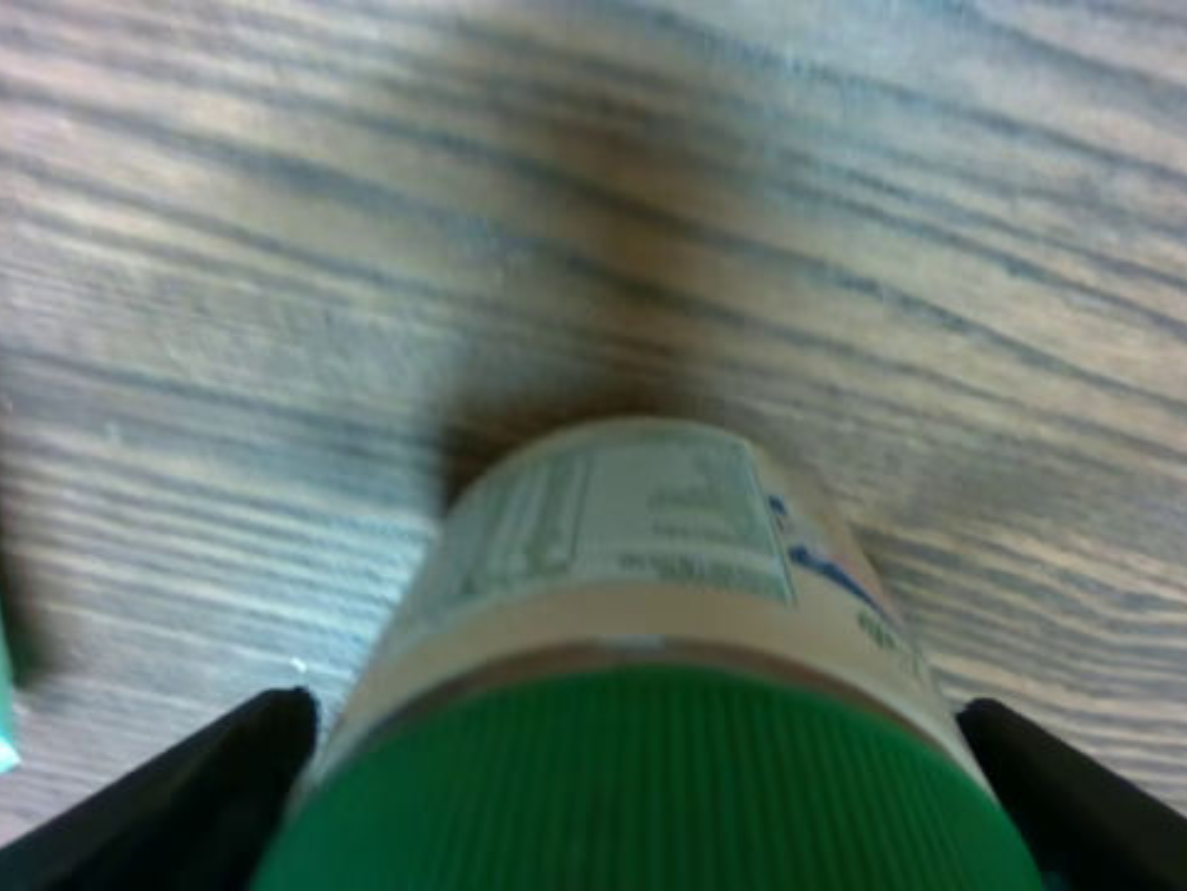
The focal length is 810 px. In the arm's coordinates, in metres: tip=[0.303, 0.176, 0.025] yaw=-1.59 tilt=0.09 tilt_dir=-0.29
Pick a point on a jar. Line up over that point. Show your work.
Jar: pixel (624, 535)
Where the gripper would land: (633, 597)
Gap right in the image ≈ -0.002 m
Gap up in the image ≈ 0.031 m
Image right, in the arm's axes = (cos(yaw), sin(yaw)) = (cos(-1.59), sin(-1.59)) = (-0.019, -1.000)
Image up, in the arm's axes = (-sin(yaw), cos(yaw)) = (1.000, -0.019)
Move = gap right · image right + gap up · image up = -0.002 · (-0.019, -1.000) + 0.031 · (1.000, -0.019) = (0.031, 0.001) m
New position = tip + move = (0.303, 0.176) + (0.031, 0.001) = (0.334, 0.177) m
Length of the move = √(0.031² + 0.001²) = 0.031 m
Lined up before moving (within 0.02 m)? 0.031 ≥ 0.02, so no
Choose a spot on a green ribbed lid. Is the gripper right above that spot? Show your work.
Green ribbed lid: pixel (646, 768)
Where the gripper would land: (633, 597)
Gap right in the image ≈ 0.000 m
Gap up in the image ≈ 0.027 m (as if seen from straight overhead; perspective puts the point's pixel below the landing spot)
Image right, in the arm's axes = (cos(yaw), sin(yaw)) = (cos(-1.59), sin(-1.59)) = (-0.019, -1.000)
Image up, in the arm's axes = (-sin(yaw), cos(yaw)) = (1.000, -0.019)
Move = gap right · image right + gap up · image up = 0.000 · (-0.019, -1.000) + 0.027 · (1.000, -0.019) = (0.027, -0.001) m
New position = tip + move = (0.303, 0.176) + (0.027, -0.001) = (0.330, 0.175) m
Length of the move = √(0.027² + (-0.001)²) = 0.027 m
Lined up (within 0.02 m)? 0.027 ≥ 0.02, so no
